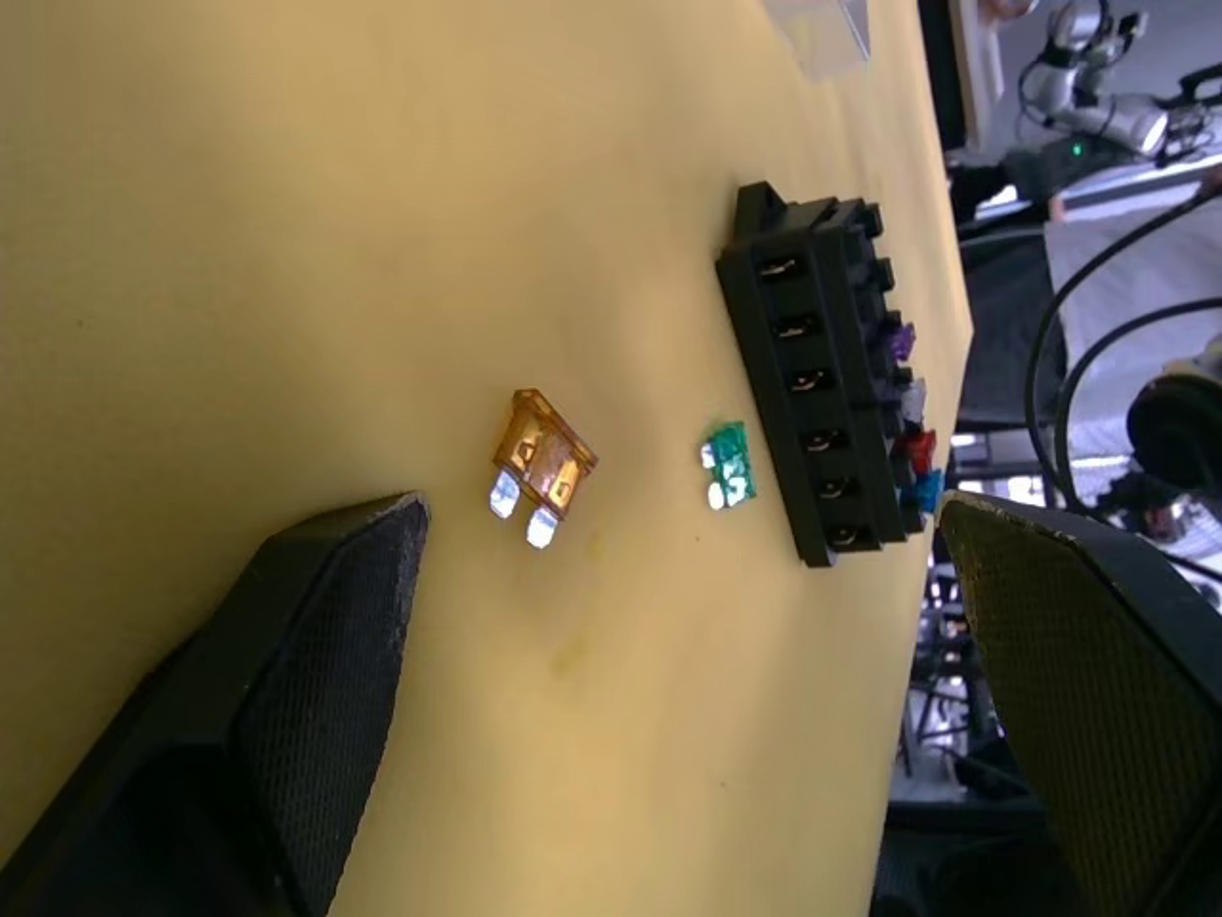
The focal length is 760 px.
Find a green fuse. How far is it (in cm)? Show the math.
Location: (728, 459)
Opposite edges: (720, 429), (734, 504)
Size in pixels = sqrt((734 - 720)^2 + (504 - 429)^2) = 76 px
Physical size ≈ 1.8 cm
Depth = focal length * physical size / size in pixels = 760 * 1.8 / 76 = 18.0 cm
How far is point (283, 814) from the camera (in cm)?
6.1
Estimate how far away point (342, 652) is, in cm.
7.0
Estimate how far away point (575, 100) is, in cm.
14.0
